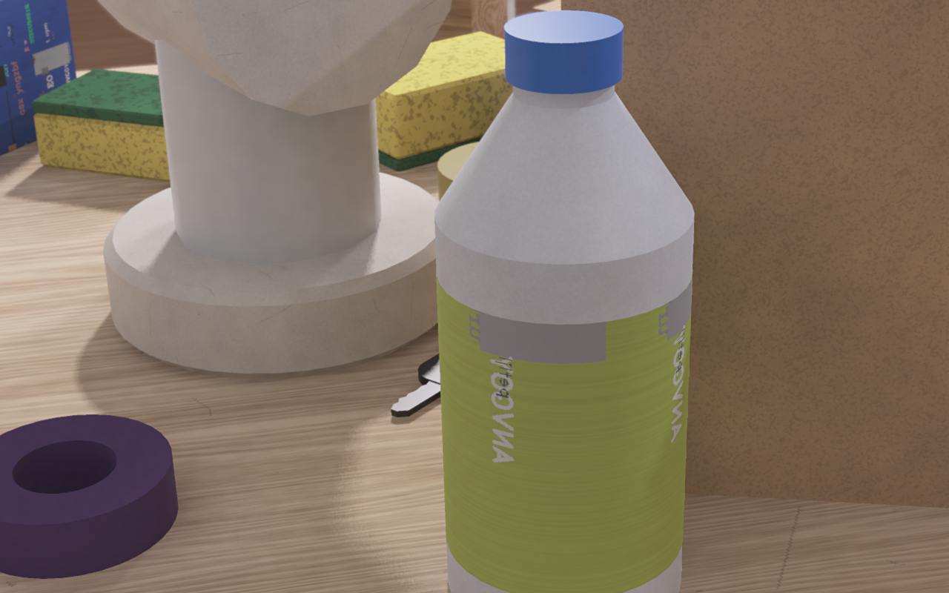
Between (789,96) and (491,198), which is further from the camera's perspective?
(789,96)

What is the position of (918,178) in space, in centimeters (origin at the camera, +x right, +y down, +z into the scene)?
(12.7, -3.4, 46.2)

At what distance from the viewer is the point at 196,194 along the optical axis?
0.602 m

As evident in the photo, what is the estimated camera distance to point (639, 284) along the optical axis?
407 millimetres

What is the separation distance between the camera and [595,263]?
400 millimetres

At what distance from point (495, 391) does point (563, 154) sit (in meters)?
0.064

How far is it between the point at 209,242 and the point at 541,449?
0.742 feet

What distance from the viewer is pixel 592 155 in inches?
15.89

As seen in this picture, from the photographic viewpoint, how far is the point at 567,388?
414 millimetres

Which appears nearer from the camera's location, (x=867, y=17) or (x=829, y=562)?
(x=867, y=17)

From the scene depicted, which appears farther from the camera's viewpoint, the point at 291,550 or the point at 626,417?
the point at 291,550

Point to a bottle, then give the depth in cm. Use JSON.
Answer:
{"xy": [564, 331], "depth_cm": 40.7}

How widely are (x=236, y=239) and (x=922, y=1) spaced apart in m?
0.271

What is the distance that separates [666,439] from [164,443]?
0.171m

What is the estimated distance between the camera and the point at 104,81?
816 millimetres

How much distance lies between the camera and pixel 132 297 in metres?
0.601

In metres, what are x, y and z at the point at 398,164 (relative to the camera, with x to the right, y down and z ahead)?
(-0.037, -0.064, 0.783)

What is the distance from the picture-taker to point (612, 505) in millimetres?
431
